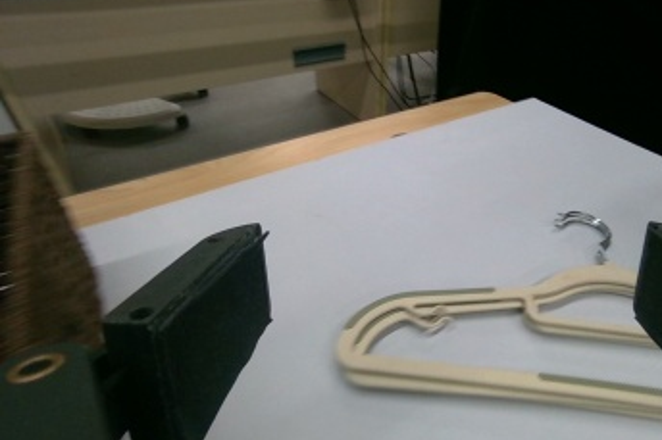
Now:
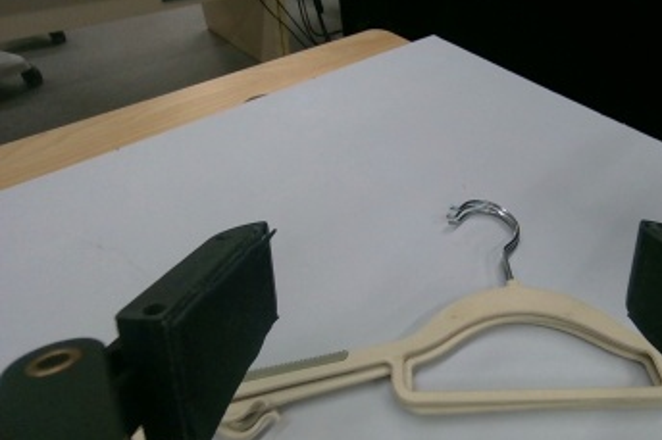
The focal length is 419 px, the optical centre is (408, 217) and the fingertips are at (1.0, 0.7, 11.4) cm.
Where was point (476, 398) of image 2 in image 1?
[586, 326]
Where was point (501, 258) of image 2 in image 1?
[596, 252]
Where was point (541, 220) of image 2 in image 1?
[627, 230]
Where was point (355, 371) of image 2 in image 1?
[500, 301]
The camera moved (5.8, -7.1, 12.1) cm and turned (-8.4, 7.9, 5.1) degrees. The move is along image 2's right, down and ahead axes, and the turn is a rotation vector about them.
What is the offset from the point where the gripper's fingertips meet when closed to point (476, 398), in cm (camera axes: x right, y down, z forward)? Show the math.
Match in image 1: (586, 326)
Lens distortion: small
With the camera's turn undone = (586, 326) rotated by (8.4, -7.9, -5.1) degrees = (523, 246)
Disparity in y = 246 − 398 = -152 px
Pixels from centre = 246 − 217 = 29 px
Depth = (focal length × move down − pixels from centre × move ahead) / disparity = (419 × (-7.1) − 29 × 12.1) / (-152) = (-2974.9 − 350.9) / (-152) = -3325.8 / (-152) = 21.9 cm
Right of the camera = (x − centre x) × depth / focal length = (476 − 408) × 21.9 / 419 = 3.6 cm
Down from the camera = (y − centre y) × depth / focal length = (398 − 217) × 21.9 / 419 = 9.5 cm
Offset = (right, down, depth) − fingertips = (3.6, 9.5, 21.9) − (1.0, 0.7, 11.4) = (2.6, 8.8, 10.5) cm
Is that point where the fingertips would close? no
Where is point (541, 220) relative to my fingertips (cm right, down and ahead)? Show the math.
Match in image 1: (627, 230)
Lens distortion: small
With the camera's turn undone = (627, 230) rotated by (8.4, -7.9, -5.1) degrees = (557, 153)
Disparity in y = 153 − 220 = -67 px
Pixels from centre = 153 − 217 = -64 px
Depth = (focal length × move down − pixels from centre × move ahead) / disparity = (419 × (-7.1) − (-64) × 12.1) / (-67) = (-2974.9 − (-774.4)) / (-67) = -2200.5 / (-67) = 32.8 cm
Right of the camera = (x − centre x) × depth / focal length = (541 − 408) × 32.8 / 419 = 10.4 cm
Down from the camera = (y − centre y) × depth / focal length = (220 − 217) × 32.8 / 419 = 0.2 cm
Offset = (right, down, depth) − fingertips = (10.4, 0.2, 32.8) − (1.0, 0.7, 11.4) = (9.4, -0.5, 21.4) cm
Is that point where the fingertips would close? no
